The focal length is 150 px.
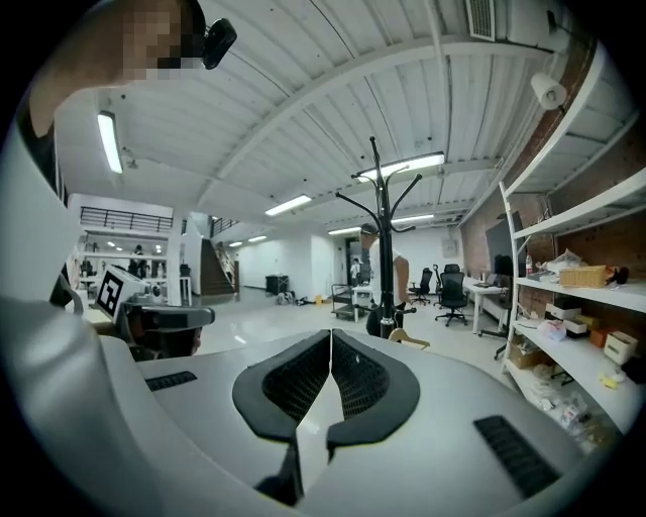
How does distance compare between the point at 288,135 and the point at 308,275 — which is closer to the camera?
the point at 288,135

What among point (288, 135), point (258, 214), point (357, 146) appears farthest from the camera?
point (258, 214)

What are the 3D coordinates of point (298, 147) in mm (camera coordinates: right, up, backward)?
(-432, 1566, -1905)

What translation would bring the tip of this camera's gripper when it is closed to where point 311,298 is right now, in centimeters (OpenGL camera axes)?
(-55.7, -137.0, -488.4)

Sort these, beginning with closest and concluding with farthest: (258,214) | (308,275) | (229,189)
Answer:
(229,189), (258,214), (308,275)

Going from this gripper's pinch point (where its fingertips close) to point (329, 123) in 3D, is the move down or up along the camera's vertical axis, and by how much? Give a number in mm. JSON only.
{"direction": "up", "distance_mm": 1667}

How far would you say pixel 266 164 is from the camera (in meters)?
2.195

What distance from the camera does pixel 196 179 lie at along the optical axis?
223.4 cm

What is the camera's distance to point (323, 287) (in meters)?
5.317

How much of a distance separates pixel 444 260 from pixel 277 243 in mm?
6103

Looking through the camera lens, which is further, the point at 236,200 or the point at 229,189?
the point at 236,200

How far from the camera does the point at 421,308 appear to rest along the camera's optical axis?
381.3 cm

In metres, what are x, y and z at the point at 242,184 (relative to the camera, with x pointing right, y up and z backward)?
(-1.730, 1.458, -2.676)

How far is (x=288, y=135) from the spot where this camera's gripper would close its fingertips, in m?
2.318

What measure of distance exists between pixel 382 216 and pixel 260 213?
4467mm

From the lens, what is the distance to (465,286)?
2.473 meters

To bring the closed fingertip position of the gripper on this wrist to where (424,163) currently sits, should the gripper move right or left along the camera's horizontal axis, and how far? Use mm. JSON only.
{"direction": "right", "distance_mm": 1248}

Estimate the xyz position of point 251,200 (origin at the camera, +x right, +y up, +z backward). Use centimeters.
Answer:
(-187.1, 136.8, -337.5)

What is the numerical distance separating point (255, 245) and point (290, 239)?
1817 millimetres

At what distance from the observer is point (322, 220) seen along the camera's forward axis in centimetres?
533.9

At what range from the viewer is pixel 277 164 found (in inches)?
87.62

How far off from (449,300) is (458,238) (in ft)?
9.560

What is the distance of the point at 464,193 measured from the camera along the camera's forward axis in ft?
9.525

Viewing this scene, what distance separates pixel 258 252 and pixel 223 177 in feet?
13.968

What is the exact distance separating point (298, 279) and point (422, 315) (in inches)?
155.97

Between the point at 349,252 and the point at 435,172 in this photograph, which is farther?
the point at 349,252

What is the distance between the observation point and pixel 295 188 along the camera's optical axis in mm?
3065
